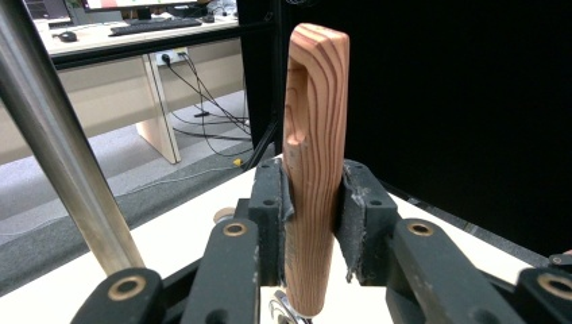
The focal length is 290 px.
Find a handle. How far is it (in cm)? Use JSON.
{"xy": [315, 135], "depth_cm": 8.2}
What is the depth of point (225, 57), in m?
1.831
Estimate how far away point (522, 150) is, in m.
0.951
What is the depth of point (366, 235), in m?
0.078
